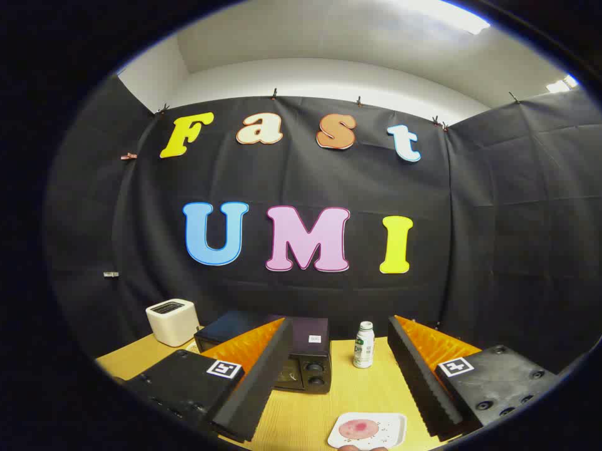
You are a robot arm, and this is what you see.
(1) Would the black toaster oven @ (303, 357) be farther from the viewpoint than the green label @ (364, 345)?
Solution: No
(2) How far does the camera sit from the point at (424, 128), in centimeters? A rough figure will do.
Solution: Approx. 101 centimeters
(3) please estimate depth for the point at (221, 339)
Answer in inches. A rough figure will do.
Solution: Approx. 15 inches
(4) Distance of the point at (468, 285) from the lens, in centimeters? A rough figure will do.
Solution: Approx. 76 centimeters
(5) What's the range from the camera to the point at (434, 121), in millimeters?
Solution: Approx. 1020 millimeters
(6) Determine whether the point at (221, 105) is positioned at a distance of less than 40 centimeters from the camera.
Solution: No
